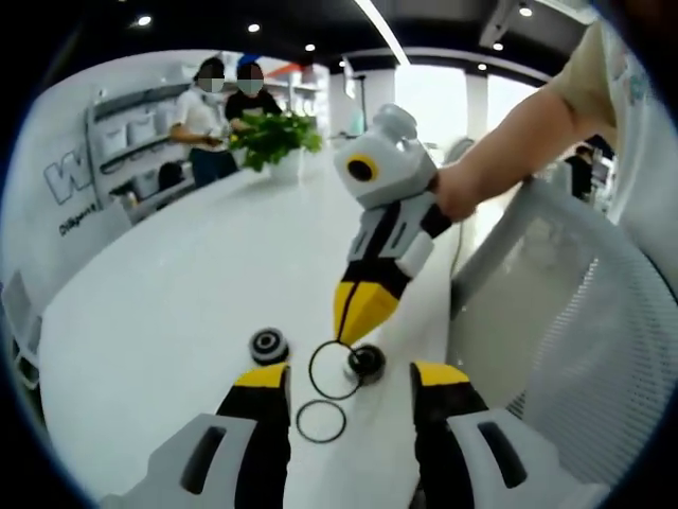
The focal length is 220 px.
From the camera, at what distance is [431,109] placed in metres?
3.970

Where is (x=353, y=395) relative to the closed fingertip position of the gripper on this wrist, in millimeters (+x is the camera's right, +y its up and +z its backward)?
(2, -65, -67)

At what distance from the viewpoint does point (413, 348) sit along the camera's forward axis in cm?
22.2

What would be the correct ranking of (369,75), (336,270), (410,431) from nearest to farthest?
(410,431) < (336,270) < (369,75)

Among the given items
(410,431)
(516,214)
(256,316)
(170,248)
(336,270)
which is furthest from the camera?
(170,248)

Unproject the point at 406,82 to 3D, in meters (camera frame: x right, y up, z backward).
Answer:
(1.352, 4.076, -3.827)

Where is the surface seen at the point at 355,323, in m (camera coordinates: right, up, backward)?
(0.006, -0.042, -0.148)

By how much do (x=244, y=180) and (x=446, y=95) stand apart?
504.8 centimetres

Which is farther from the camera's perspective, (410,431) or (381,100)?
(381,100)

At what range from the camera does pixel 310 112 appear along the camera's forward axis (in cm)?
352.2

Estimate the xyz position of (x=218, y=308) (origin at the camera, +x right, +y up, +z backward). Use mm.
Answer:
(-183, -67, -281)

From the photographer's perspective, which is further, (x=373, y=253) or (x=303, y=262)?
(x=303, y=262)

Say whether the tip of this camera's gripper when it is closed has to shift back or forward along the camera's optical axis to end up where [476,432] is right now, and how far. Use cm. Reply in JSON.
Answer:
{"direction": "back", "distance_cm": 7.1}

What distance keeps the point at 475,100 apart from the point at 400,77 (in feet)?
5.784

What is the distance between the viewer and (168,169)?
149.9 cm

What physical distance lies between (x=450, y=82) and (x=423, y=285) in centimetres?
556.3

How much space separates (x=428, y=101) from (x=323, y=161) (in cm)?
452.3

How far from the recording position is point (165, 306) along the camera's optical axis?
28.0cm

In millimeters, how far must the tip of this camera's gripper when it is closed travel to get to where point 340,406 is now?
94

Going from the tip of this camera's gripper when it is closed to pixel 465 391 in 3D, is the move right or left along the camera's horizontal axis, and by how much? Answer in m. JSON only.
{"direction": "right", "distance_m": 0.044}

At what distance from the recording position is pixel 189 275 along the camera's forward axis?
0.351m

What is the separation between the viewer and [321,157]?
129.6 cm

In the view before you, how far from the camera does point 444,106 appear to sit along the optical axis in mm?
3824

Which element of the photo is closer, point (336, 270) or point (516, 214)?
point (516, 214)

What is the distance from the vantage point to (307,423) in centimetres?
15.9

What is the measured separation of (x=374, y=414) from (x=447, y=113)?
18.111 feet

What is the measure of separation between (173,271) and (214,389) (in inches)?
11.97
